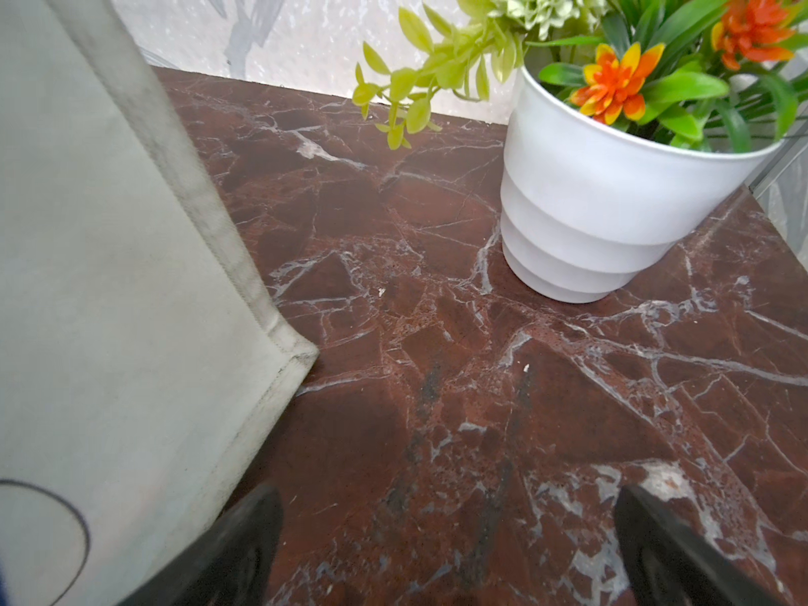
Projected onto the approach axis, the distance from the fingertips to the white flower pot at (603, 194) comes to 10 centimeters.
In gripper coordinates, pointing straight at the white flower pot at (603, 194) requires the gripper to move up.
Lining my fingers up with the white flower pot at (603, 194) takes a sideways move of 7 centimeters right.
